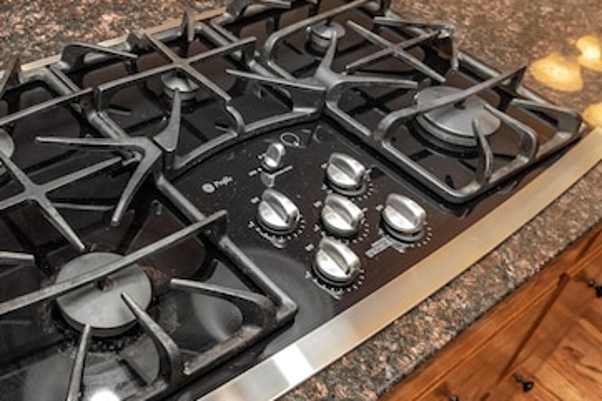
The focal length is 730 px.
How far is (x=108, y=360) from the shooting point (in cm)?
57

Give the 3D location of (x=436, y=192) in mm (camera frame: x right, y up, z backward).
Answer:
(146, 9, -812)

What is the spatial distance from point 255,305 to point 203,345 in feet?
0.18

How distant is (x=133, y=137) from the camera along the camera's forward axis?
2.48ft

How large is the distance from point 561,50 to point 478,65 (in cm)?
22

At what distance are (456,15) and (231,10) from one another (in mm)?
389

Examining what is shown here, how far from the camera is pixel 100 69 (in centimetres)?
87

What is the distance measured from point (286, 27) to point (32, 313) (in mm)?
547

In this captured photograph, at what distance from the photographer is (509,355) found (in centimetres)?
118

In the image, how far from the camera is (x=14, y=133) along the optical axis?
74 centimetres

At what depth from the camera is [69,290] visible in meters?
0.54

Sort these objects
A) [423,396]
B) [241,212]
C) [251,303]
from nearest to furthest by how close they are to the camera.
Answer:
[251,303]
[241,212]
[423,396]

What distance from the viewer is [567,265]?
3.43ft

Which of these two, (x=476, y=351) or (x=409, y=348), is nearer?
(x=409, y=348)

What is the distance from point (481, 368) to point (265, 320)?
1.83 ft

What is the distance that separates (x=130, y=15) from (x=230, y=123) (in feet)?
0.96

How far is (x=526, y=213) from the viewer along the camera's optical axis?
0.84 meters

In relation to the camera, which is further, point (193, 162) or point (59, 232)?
point (193, 162)

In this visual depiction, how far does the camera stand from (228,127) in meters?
0.82

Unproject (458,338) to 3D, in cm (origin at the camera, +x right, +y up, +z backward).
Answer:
(15, -13, -72)

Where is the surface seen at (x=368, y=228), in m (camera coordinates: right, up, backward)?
(0.07, -0.03, -0.75)

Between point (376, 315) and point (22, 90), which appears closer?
point (376, 315)

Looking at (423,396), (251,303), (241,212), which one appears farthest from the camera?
(423,396)
